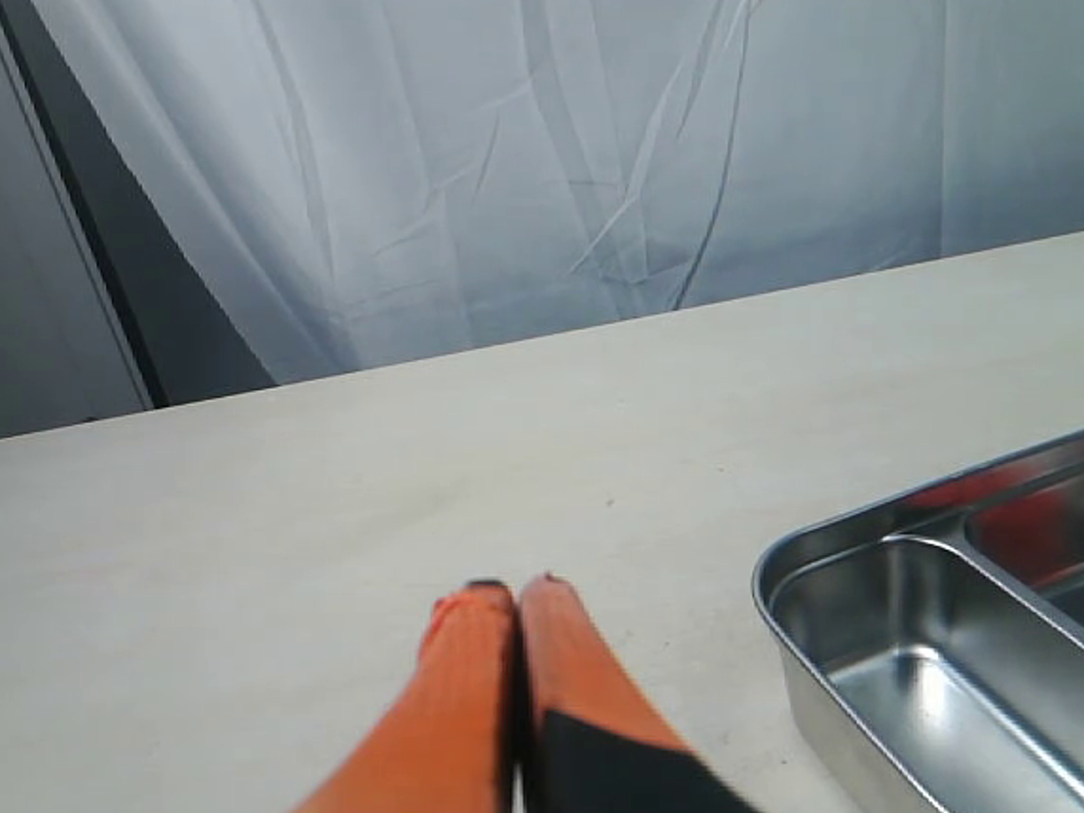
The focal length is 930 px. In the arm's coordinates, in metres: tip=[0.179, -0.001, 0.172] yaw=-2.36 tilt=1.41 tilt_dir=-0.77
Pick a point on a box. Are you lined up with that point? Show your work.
Box: pixel (963, 694)
Where the gripper would land if lowered straight down: below the picture
Offset right in the picture: about 0.142 m
Offset up in the picture: about 0.158 m
Picture right, in the arm's axes = (cos(yaw), sin(yaw)) = (cos(-2.36), sin(-2.36)) = (-0.710, -0.704)
Picture up, in the arm's axes = (-sin(yaw), cos(yaw)) = (0.704, -0.710)
Move = offset right * picture right + offset up * picture up = 0.142 * (-0.710, -0.704) + 0.158 * (0.704, -0.710) = (0.010, -0.212) m
New position = tip + move = (0.179, -0.001) + (0.010, -0.212) = (0.189, -0.213) m
Distance to move = sqrt(0.010^2 + (-0.212)^2) = 0.212 m
Lined up (within 0.02 m)? 0.212 >= 0.02, so no
